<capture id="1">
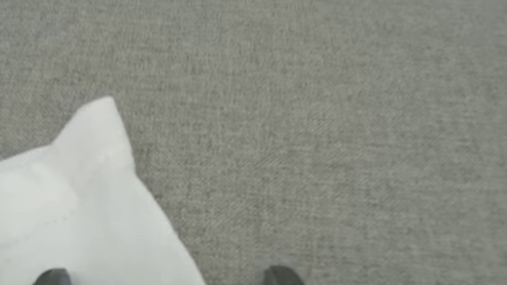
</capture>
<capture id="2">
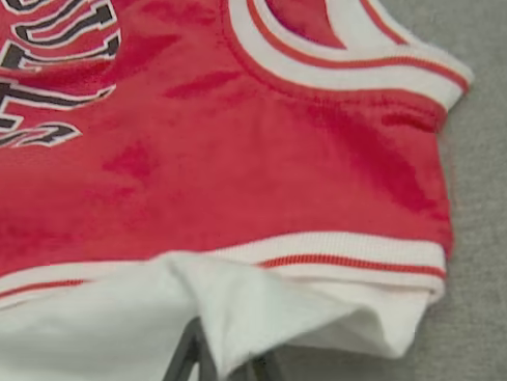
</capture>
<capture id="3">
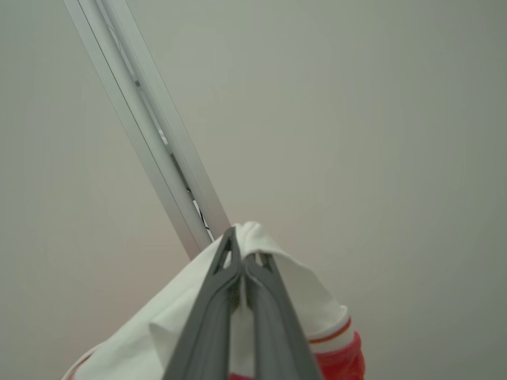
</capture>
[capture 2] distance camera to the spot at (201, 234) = 15.8 cm
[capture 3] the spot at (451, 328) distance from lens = 31.2 cm
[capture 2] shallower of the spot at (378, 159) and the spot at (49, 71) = the spot at (378, 159)
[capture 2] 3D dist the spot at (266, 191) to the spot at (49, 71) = 13.5 cm
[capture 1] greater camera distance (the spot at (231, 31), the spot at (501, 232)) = the spot at (231, 31)
